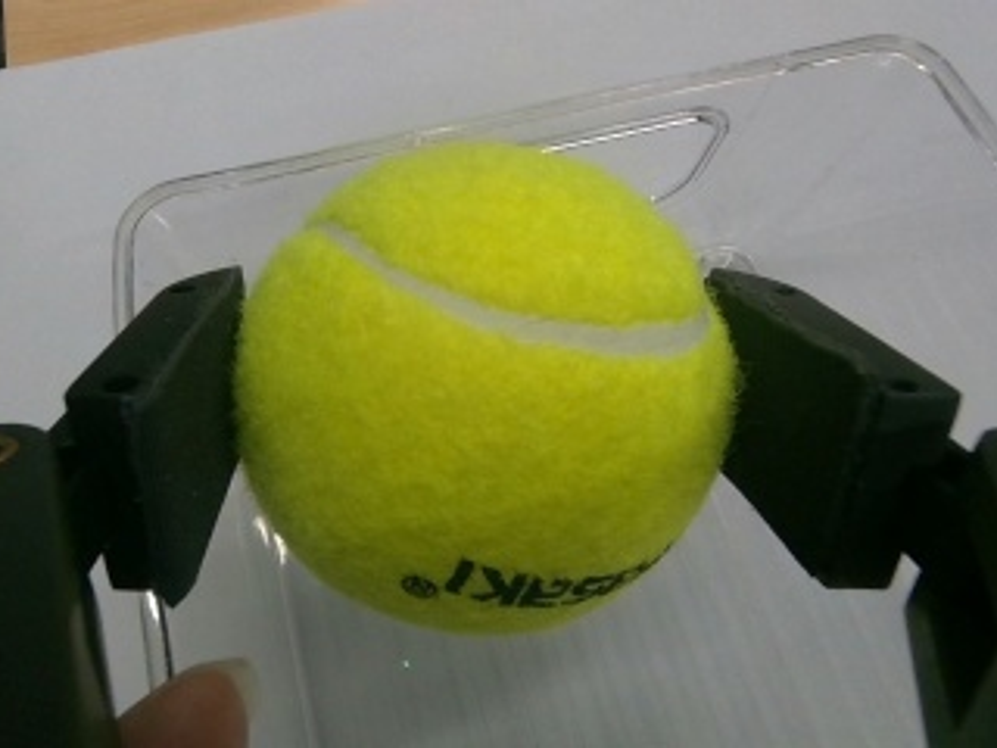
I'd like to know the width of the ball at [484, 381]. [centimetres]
6.9 cm
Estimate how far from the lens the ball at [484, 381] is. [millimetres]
77 mm
